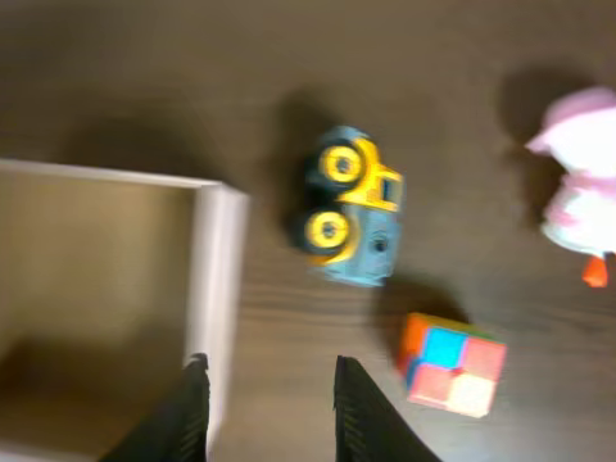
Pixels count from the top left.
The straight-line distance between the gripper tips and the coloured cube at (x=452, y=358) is 220 millimeters.
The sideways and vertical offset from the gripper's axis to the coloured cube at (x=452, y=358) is 124 millimeters to the right and 117 millimeters down.
